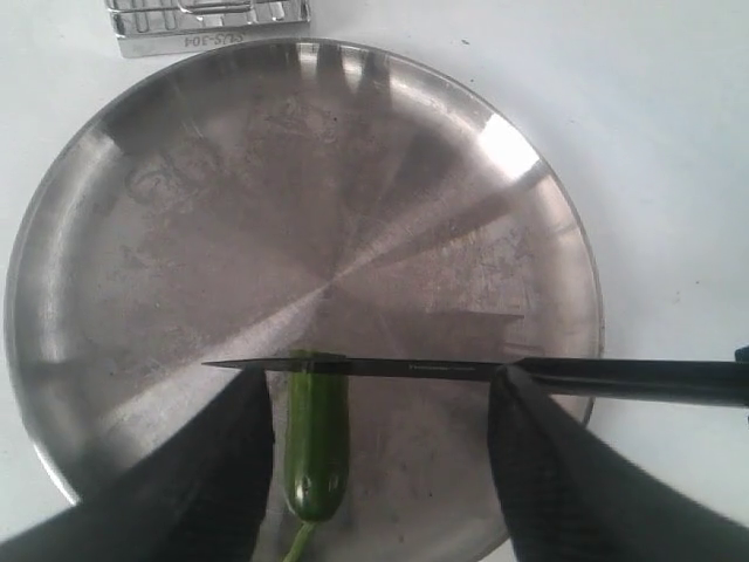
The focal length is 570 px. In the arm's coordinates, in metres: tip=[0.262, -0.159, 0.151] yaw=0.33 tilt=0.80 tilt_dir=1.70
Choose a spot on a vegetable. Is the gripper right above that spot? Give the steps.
Vegetable: pixel (317, 450)
Spot straight below the gripper: (317, 458)
Error right in the picture ~ 0.000 m
Error up in the picture ~ 0.003 m
Picture right, in the arm's axes = (cos(yaw), sin(yaw)) = (cos(0.33), sin(0.33)) = (0.946, 0.324)
Picture up, in the arm's axes = (-sin(yaw), cos(yaw)) = (-0.324, 0.946)
Move = error right * picture right + error up * picture up = 0.000 * (0.946, 0.324) + 0.003 * (-0.324, 0.946) = (-0.001, 0.003) m
Goal = tip + move = (0.262, -0.159) + (-0.001, 0.003) = (0.261, -0.156) m
Distance to move = sqrt((-0.001)**2 + 0.003**2) = 0.003 m
Lined up (within 0.02 m)? 0.003 < 0.02, so yes
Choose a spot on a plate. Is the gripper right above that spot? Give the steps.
Plate: pixel (142, 164)
Spot straight below the gripper: (317, 458)
Error right in the picture ~ -0.087 m
Error up in the picture ~ 0.134 m
Picture right, in the arm's axes = (cos(yaw), sin(yaw)) = (cos(0.33), sin(0.33)) = (0.946, 0.324)
Picture up, in the arm's axes = (-sin(yaw), cos(yaw)) = (-0.324, 0.946)
Move = error right * picture right + error up * picture up = -0.087 * (0.946, 0.324) + 0.134 * (-0.324, 0.946) = (-0.126, 0.099) m
Goal = tip + move = (0.262, -0.159) + (-0.126, 0.099) = (0.136, -0.060) m
Distance to move = sqrt((-0.126)**2 + 0.099**2) = 0.160 m
Lined up (within 0.02 m)? 0.160 >= 0.02, so no
